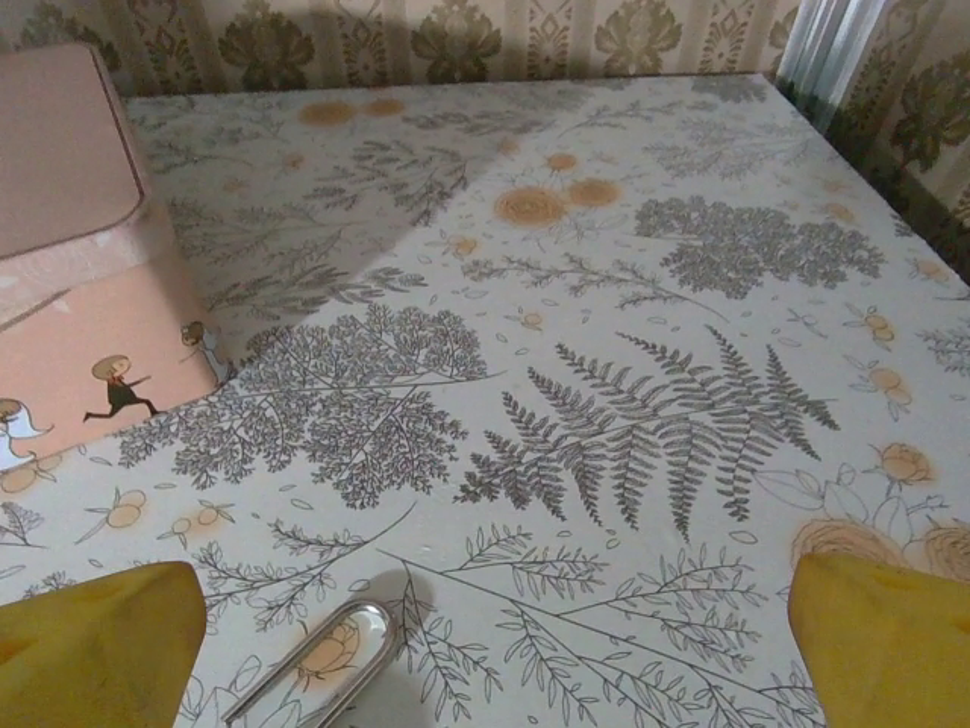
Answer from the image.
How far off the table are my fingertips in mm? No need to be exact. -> 102 mm
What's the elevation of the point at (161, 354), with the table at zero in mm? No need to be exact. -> 31 mm
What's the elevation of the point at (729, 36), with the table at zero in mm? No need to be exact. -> 23 mm
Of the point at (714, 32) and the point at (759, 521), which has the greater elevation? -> The point at (714, 32)
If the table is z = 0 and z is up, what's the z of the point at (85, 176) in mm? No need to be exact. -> 85 mm
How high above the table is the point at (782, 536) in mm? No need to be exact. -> 0 mm
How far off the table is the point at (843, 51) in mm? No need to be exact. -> 22 mm
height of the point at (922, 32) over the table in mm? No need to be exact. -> 54 mm
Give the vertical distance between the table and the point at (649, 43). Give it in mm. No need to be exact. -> 19 mm
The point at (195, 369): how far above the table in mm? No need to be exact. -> 17 mm
